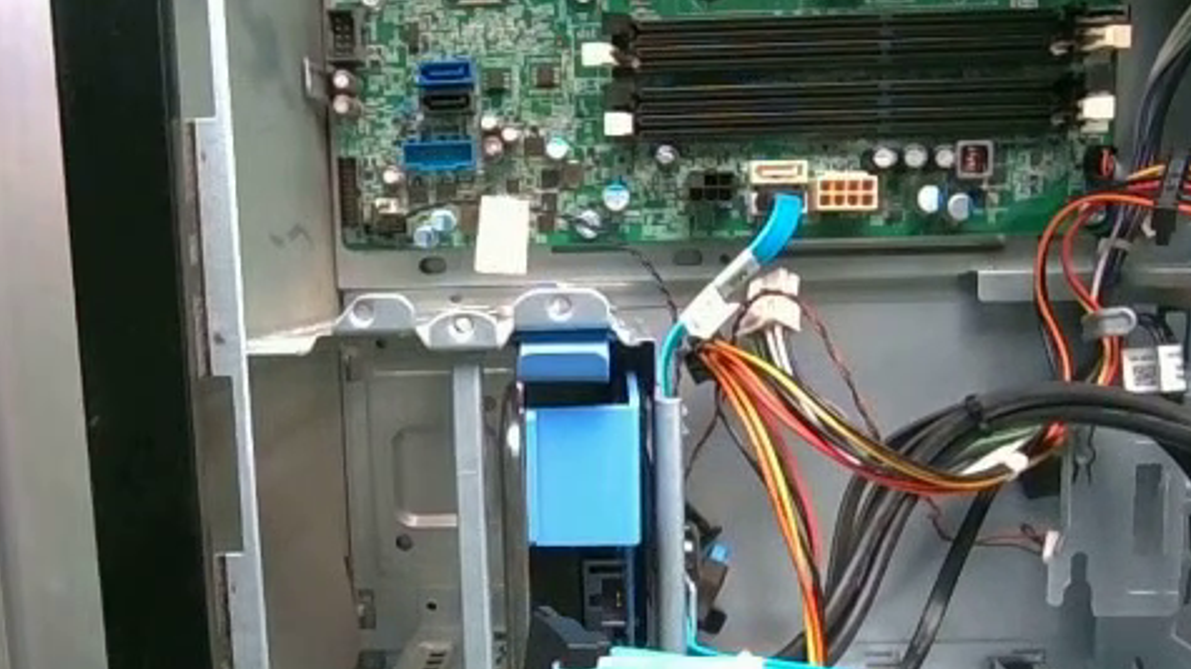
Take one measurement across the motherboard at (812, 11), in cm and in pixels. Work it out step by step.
True size: about 23.9 cm
Edges: (329, 11), (1117, 11)
Size in the image = 1117 - 329 = 788 px
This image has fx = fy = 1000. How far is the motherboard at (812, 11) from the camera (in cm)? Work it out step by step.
Distance from the camera = focal length * true size / size in the image = 1000 * 23.9 / 788 = 30.3 cm
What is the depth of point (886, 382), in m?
0.335
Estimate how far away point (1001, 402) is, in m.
0.275
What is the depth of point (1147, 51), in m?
0.311
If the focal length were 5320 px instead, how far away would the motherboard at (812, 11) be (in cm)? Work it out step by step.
Distance from the camera = focal length * true size / size in the image = 5320 * 23.9 / 788 = 161.4 cm
